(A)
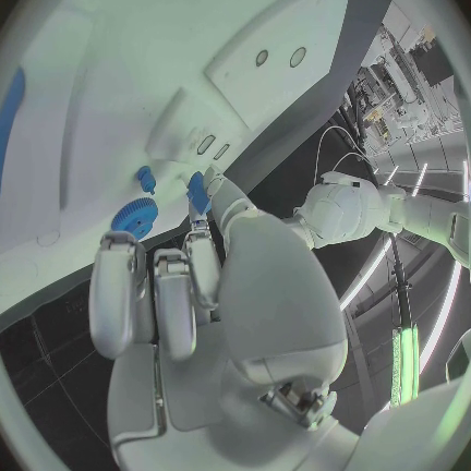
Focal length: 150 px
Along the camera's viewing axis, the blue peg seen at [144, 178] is 4.4 inches out.
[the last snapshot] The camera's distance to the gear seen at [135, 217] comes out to 5.5 inches.
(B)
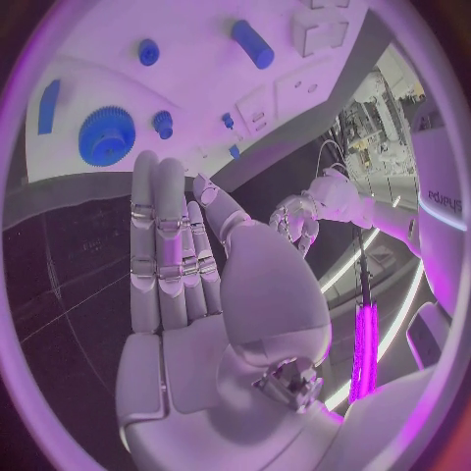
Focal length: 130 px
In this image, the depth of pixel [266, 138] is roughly 12.6 inches.
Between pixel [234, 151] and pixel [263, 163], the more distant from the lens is pixel [263, 163].
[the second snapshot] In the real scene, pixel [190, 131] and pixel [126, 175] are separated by 4.4 inches, point to point.
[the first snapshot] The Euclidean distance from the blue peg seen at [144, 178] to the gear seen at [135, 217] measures 1.8 inches.
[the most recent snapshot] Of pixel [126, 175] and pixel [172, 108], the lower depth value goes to pixel [172, 108].
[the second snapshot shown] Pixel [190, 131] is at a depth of 6.6 inches.
